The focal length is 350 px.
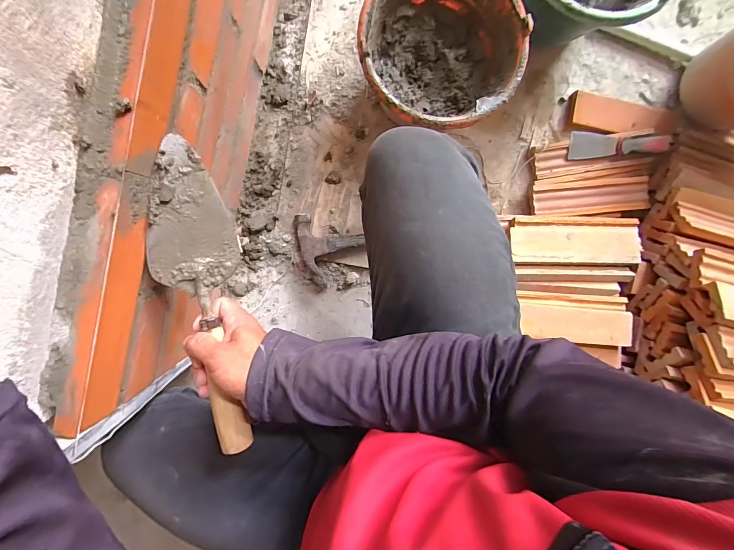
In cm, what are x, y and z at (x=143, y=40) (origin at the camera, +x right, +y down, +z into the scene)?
(-18.3, -19.2, 28.7)

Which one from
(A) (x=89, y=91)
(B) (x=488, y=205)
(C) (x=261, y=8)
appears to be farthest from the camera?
(C) (x=261, y=8)

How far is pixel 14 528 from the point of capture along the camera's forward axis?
17.1cm

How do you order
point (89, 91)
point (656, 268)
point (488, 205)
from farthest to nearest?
1. point (656, 268)
2. point (488, 205)
3. point (89, 91)

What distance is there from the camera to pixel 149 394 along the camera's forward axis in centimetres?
42.7

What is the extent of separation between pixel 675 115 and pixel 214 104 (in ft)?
2.912

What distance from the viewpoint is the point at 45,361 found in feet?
0.959

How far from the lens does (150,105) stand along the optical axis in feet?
1.024

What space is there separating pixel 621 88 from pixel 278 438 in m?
0.882

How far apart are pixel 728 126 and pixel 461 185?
0.663 m

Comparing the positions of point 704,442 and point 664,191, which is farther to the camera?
point 664,191

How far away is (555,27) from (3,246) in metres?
0.841

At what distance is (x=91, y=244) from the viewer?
0.295 meters

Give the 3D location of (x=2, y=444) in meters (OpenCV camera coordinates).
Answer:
(-0.179, 0.083, 0.172)

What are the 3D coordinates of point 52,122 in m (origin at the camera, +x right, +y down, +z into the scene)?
(-0.230, -0.111, 0.256)

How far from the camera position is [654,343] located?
1.856 feet

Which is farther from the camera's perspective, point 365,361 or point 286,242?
point 286,242

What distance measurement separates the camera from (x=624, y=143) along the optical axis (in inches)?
26.24

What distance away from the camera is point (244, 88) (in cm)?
55.2

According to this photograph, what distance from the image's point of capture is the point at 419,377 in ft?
1.004

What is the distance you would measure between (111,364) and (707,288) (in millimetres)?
766

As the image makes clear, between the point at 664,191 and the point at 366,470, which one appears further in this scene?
the point at 664,191

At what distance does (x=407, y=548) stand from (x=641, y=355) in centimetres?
58.6
